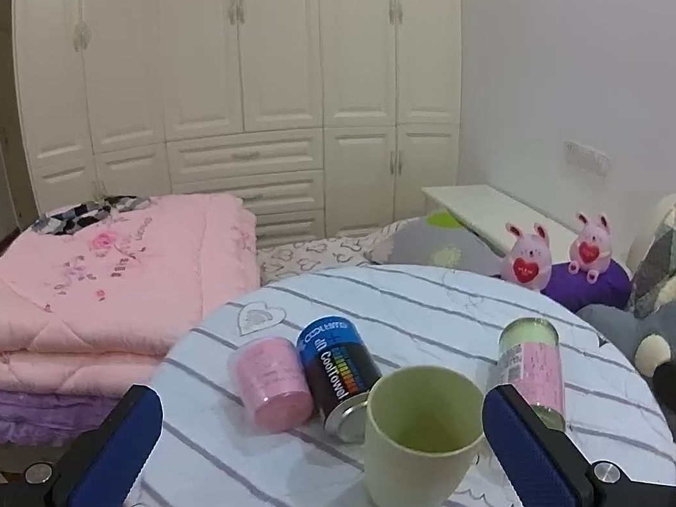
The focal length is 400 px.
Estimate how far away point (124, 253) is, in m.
1.077
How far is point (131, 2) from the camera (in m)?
1.447
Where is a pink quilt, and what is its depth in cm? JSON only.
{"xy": [68, 314], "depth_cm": 78.3}
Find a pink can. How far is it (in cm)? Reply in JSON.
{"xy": [265, 370], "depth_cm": 34.1}
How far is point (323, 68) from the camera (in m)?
1.818
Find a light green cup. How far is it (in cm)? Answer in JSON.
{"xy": [423, 434], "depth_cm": 29.1}
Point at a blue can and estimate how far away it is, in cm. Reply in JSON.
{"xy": [340, 370], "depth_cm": 33.1}
